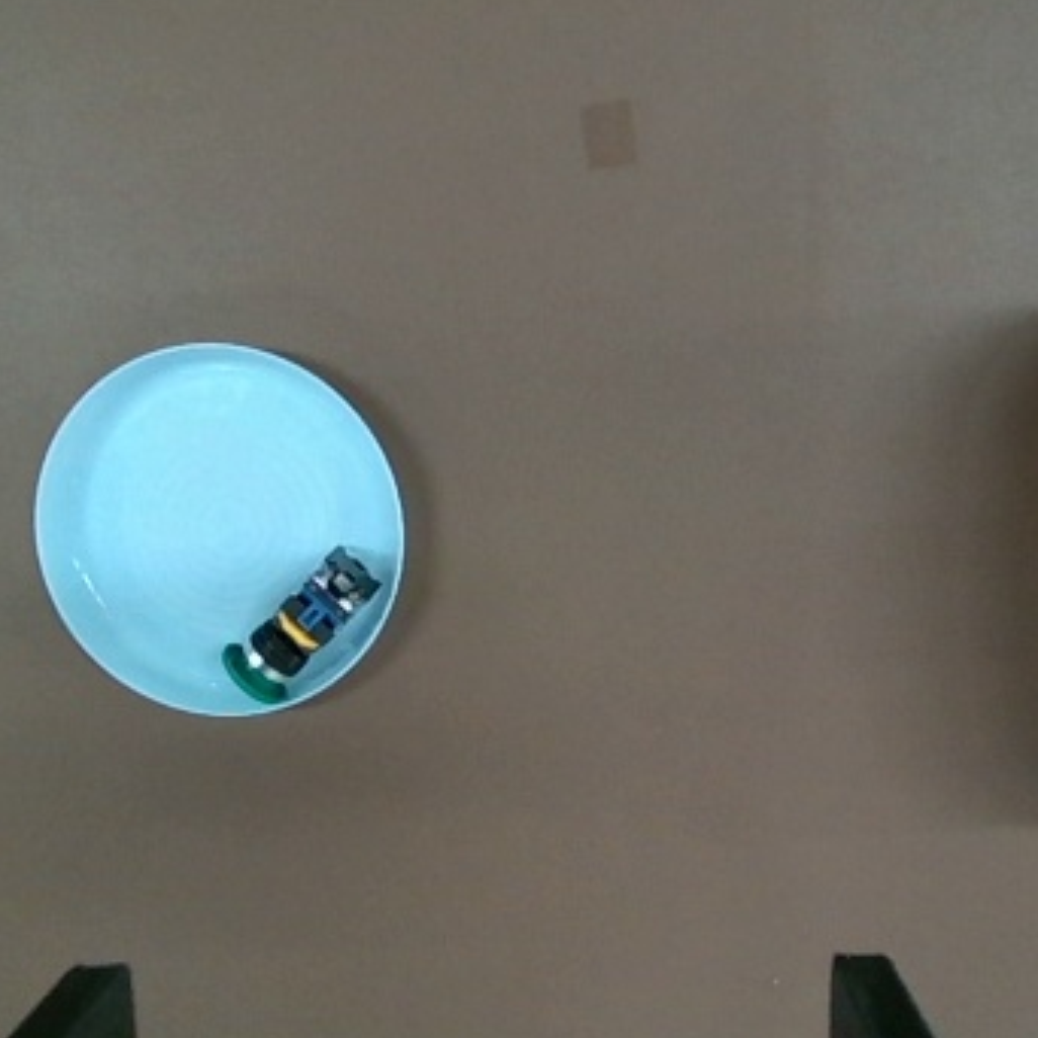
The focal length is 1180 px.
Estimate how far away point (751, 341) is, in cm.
56.3
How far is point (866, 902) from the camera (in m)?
0.60
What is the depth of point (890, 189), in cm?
54.8
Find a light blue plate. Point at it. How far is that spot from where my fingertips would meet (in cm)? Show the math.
Where the fingertips would meet: at (491, 979), depth ≈ 16.4 cm
Light blue plate: at (201, 478), depth ≈ 58.9 cm
Forward = object depth − fingertip depth = 58.9 − 16.4 = 42.5 cm
Right of the fingertips ≈ -17.2 cm
Down from the fingertips ≈ -9.1 cm
Straight-line distance = √(forward² + right² + down²) = √(42.5² + (-17.2)² + (-9.1)²) = 46.7 cm
